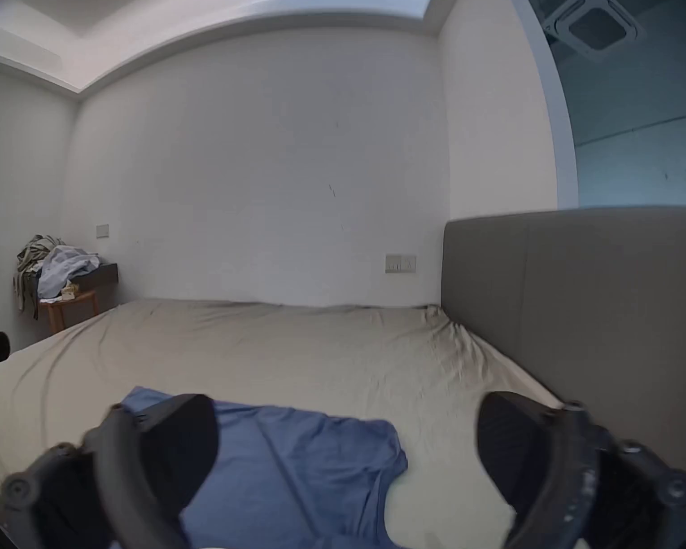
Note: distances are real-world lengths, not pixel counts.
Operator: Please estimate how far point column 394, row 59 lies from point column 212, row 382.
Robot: 74.3 inches
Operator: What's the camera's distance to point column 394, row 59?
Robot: 47.7 inches
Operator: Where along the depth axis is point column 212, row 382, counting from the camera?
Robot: 24.5 inches
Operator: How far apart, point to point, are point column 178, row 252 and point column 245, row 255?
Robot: 18.7 inches
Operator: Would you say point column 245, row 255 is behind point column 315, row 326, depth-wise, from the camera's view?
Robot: yes
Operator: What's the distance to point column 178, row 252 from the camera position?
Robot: 54.8 inches
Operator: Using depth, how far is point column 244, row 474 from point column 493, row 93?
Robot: 57.0 inches
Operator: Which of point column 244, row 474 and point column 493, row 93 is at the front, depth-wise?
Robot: point column 244, row 474
